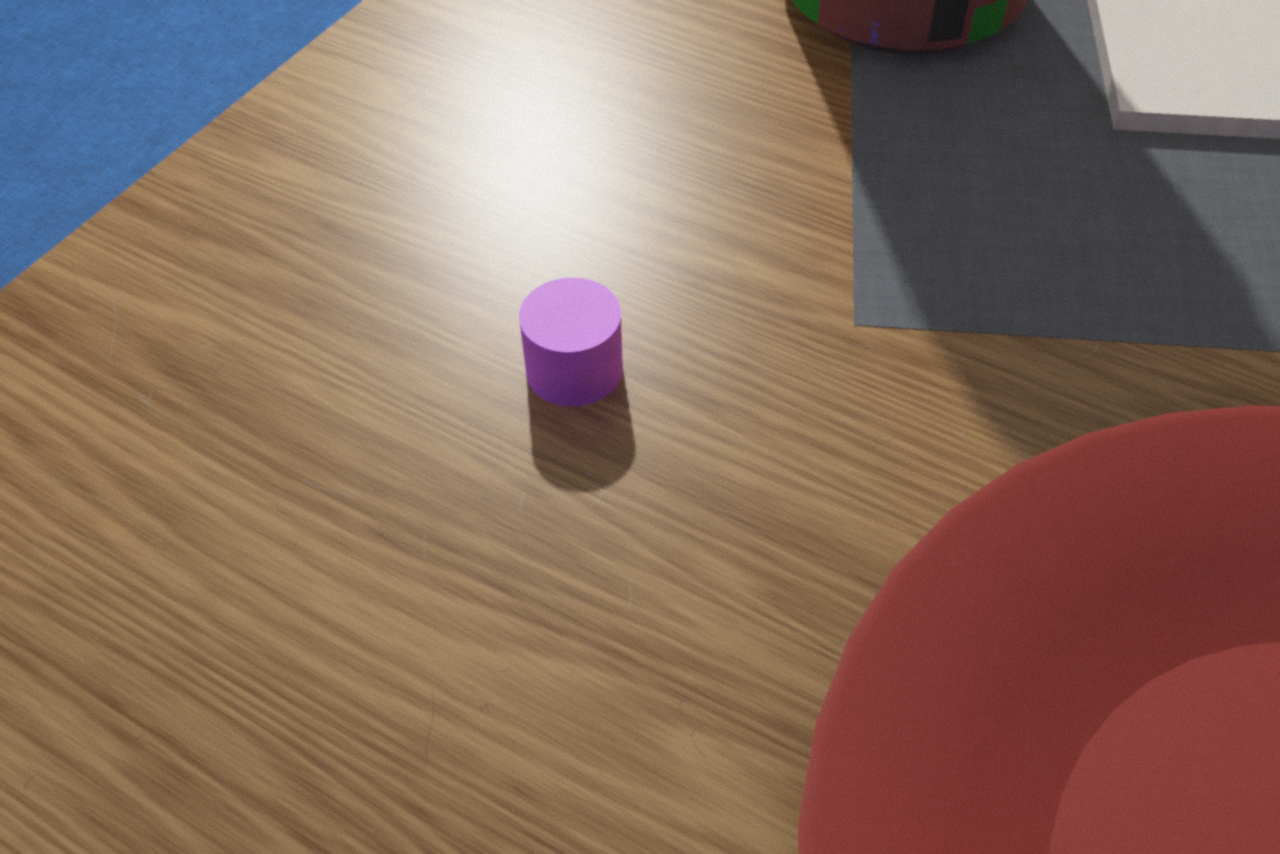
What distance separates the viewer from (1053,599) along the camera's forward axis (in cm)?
25.7

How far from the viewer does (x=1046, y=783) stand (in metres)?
0.241

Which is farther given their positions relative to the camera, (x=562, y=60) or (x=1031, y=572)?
(x=562, y=60)

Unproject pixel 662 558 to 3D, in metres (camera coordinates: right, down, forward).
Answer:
(0.005, 0.030, 0.280)

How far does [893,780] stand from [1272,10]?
0.988 feet

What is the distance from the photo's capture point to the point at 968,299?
1.077ft

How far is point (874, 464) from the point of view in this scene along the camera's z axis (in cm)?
29.6

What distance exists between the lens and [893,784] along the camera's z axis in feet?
0.751

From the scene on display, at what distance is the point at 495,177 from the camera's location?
14.22 inches

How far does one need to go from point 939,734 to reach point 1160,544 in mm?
69

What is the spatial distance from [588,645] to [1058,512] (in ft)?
0.340

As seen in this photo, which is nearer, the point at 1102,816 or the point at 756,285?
the point at 1102,816

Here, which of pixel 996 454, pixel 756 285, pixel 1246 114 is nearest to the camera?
pixel 996 454

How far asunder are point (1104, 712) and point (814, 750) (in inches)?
2.63

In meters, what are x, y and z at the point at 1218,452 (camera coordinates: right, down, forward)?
(0.126, 0.006, 0.271)

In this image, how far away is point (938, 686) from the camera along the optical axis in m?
0.242

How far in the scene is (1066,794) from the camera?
24.1 cm
